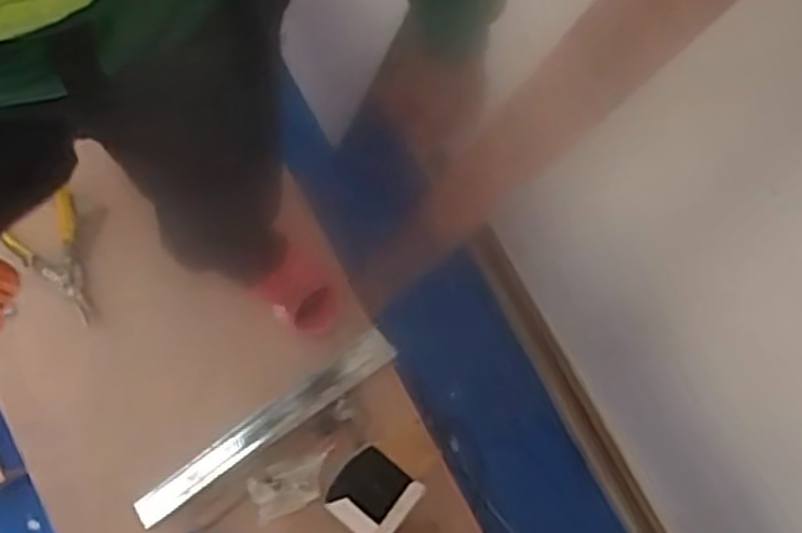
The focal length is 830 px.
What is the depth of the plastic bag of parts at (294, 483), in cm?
132.4
